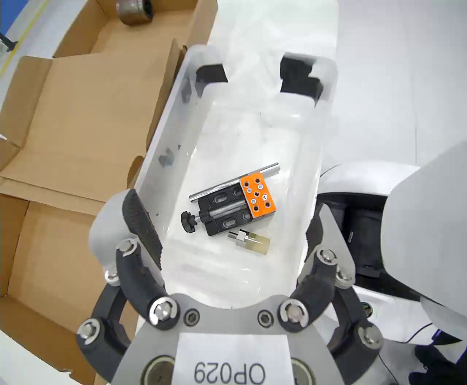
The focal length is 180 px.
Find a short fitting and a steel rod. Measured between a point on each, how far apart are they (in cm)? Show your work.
Short fitting: pixel (249, 240), depth ≈ 26.6 cm
Steel rod: pixel (234, 182), depth ≈ 27.8 cm
Offset across the image ≈ 9.1 cm
Depth offset = 27.8 - 26.6 = 1.2 cm
Distance = √(offset across the image² + depth offset²) = √(9.1² + 1.2²) = 9.2 cm
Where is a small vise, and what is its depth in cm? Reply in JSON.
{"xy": [234, 206], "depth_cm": 26.1}
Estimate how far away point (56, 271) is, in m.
0.303
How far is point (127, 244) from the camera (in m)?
0.084
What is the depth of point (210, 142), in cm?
30.8
